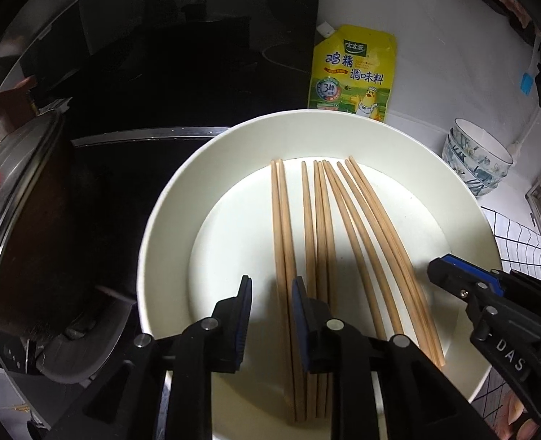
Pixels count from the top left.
| distance camera to the surface at column 399, row 227 | 194 mm |
| distance camera to the surface at column 194, row 224 | 180 mm |
| distance camera to the surface at column 132, row 242 | 168 mm |
| distance camera to the surface at column 130, row 315 | 127 mm |
| distance camera to the surface at column 236, row 309 | 91 mm |
| distance camera to the surface at column 264, row 327 | 147 mm |
